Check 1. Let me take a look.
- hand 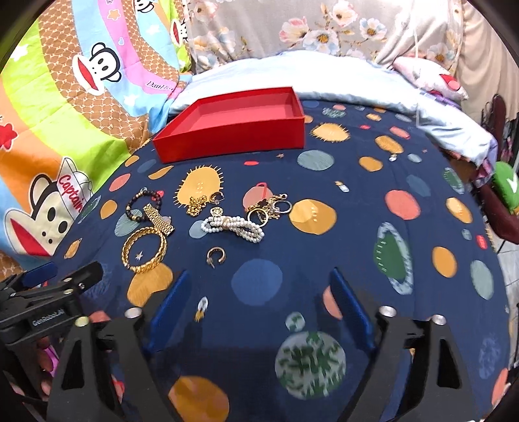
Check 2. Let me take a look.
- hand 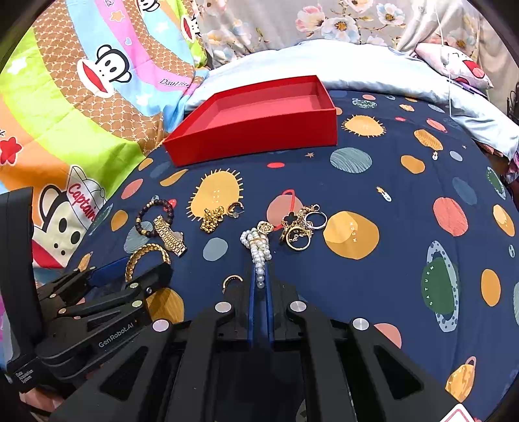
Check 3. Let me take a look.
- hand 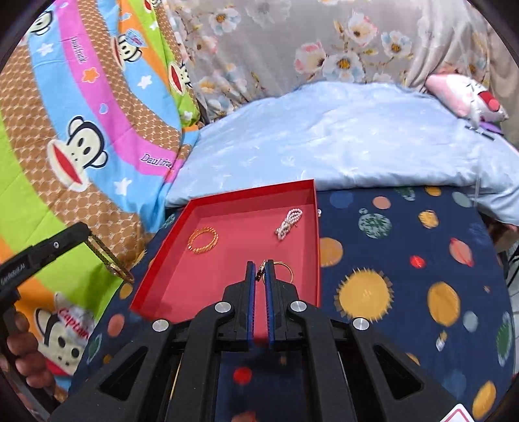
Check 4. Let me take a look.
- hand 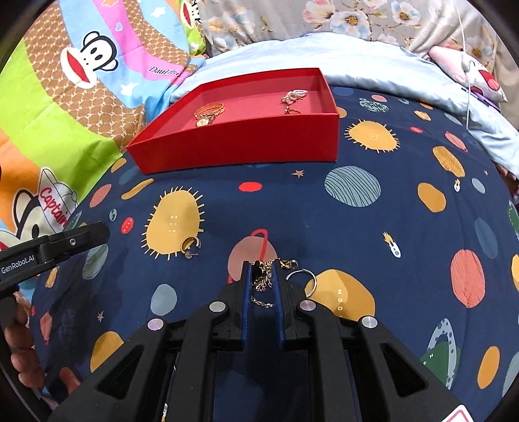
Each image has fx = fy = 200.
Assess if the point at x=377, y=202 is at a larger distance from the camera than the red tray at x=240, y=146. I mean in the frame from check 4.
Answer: No.
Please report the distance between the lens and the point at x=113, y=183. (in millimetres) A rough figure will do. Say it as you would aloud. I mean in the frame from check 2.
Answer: Three hundred thirty-three millimetres.
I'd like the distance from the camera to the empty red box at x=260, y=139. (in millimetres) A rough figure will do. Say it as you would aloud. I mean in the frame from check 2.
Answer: Two hundred thirty-eight millimetres.
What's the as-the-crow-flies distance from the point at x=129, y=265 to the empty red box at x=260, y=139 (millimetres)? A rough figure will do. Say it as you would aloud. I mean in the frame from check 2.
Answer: Two hundred twelve millimetres.
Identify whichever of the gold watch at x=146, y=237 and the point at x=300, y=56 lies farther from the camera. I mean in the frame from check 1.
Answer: The point at x=300, y=56.
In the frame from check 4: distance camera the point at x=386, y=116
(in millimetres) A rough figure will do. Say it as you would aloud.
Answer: Two hundred twenty-eight millimetres.
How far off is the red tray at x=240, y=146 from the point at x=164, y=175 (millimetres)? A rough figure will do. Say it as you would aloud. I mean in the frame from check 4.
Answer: One hundred five millimetres.
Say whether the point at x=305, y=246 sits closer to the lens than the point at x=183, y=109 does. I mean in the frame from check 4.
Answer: Yes.
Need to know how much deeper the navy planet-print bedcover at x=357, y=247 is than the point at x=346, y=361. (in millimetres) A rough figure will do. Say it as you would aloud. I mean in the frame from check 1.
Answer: Sixty-two millimetres.
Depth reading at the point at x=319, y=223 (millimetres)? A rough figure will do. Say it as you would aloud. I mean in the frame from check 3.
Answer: Three hundred four millimetres.
